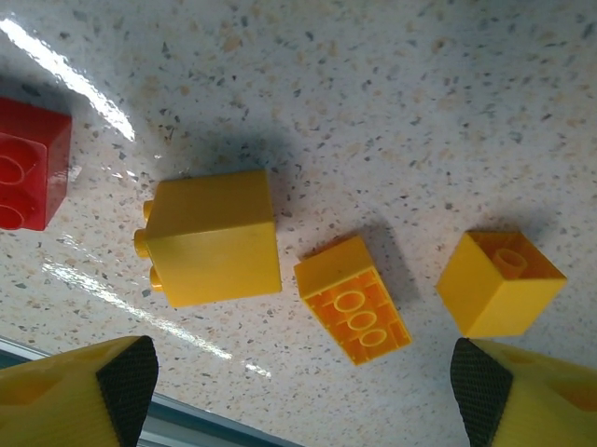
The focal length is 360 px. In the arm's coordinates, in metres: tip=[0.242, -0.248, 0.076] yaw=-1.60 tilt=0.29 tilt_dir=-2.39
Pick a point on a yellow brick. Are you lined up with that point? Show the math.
Yellow brick: pixel (213, 237)
Where the gripper would land: (283, 266)
Offset right in the image: about -0.019 m
Offset up in the image: about 0.015 m
Image right, in the arm's axes = (cos(yaw), sin(yaw)) = (cos(-1.60), sin(-1.60)) = (-0.029, -1.000)
Image up, in the arm's axes = (-sin(yaw), cos(yaw)) = (1.000, -0.029)
Move = offset right * image right + offset up * image up = -0.019 * (-0.029, -1.000) + 0.015 * (1.000, -0.029) = (0.016, 0.019) m
Target = tip + move = (0.242, -0.248) + (0.016, 0.019) = (0.258, -0.229) m
Distance to move = sqrt(0.016^2 + 0.019^2) = 0.025 m
Lined up (within 0.02 m)? 0.025 >= 0.02, so no
